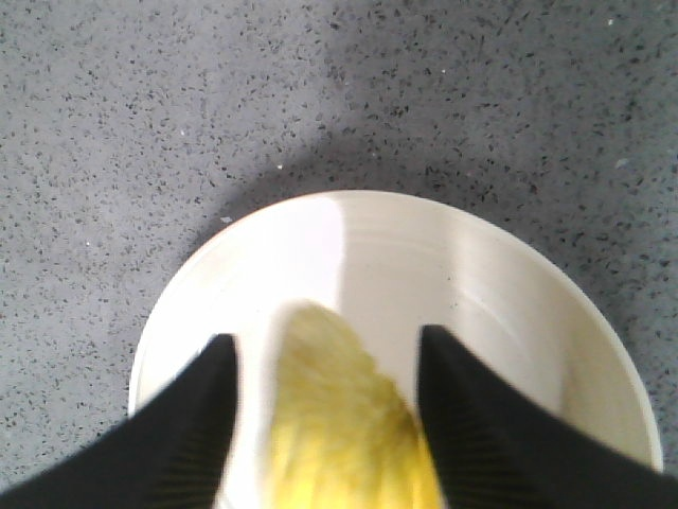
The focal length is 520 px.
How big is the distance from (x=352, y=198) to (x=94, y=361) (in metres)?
0.154

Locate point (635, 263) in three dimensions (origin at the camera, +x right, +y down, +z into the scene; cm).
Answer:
(10.3, 1.2, 17.7)

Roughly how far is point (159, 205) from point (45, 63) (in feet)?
0.283

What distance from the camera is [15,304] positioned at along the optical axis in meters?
0.257

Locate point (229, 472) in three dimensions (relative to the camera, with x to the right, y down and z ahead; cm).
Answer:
(-4.1, 10.2, 22.0)

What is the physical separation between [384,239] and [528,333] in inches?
2.21

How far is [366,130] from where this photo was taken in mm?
199

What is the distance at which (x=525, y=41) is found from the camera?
0.594 feet

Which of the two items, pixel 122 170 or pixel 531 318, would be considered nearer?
pixel 531 318

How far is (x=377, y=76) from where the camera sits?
19.6cm

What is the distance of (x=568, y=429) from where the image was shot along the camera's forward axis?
0.078m

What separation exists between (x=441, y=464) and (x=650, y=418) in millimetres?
81

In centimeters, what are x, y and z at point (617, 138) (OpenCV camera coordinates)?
(9.6, -3.0, 17.5)

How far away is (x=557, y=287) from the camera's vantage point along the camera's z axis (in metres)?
0.160

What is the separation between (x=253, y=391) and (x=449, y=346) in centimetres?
12.9

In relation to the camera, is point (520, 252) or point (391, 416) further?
point (520, 252)

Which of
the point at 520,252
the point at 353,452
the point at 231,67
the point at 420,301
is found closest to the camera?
the point at 353,452

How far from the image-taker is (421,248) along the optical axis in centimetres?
17.6

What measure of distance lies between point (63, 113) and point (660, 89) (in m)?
0.238

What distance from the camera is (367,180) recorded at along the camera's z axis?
0.657ft

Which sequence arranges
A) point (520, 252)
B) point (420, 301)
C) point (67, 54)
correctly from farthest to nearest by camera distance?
point (67, 54), point (420, 301), point (520, 252)

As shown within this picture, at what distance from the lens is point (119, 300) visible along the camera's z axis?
9.40 inches

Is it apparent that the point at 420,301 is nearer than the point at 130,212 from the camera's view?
Yes
